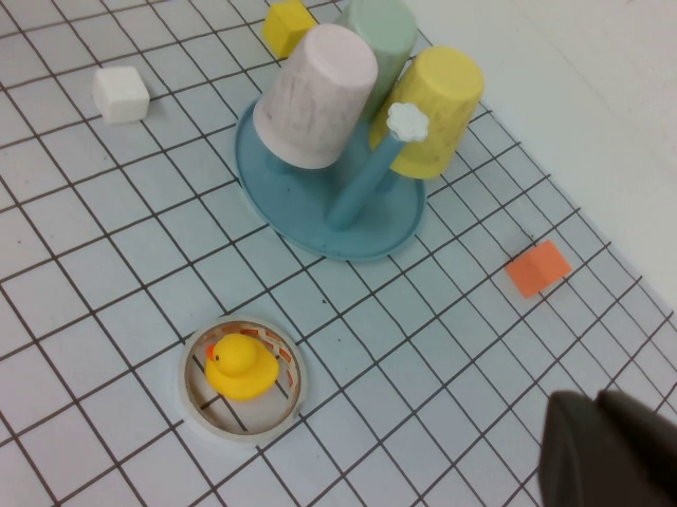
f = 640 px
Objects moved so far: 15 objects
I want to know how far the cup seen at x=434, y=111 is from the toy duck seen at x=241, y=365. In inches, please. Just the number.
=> 9.4
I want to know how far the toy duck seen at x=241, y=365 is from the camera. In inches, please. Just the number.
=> 16.8
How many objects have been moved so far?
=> 15 objects
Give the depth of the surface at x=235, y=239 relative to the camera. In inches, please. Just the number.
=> 20.3
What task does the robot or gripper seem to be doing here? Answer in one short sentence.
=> It seems to be sorting or moving small objects around on a tabletop.
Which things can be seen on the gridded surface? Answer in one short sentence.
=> There is a rack holding cups, a toy duck inside a ring, and a few small blocks.
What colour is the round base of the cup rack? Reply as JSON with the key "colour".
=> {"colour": "blue"}
